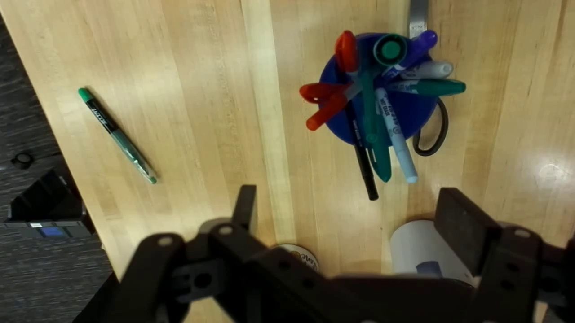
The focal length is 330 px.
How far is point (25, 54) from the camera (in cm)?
36.1
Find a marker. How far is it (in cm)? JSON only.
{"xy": [132, 154], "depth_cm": 38.4}
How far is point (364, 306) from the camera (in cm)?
7.3
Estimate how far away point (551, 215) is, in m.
0.349
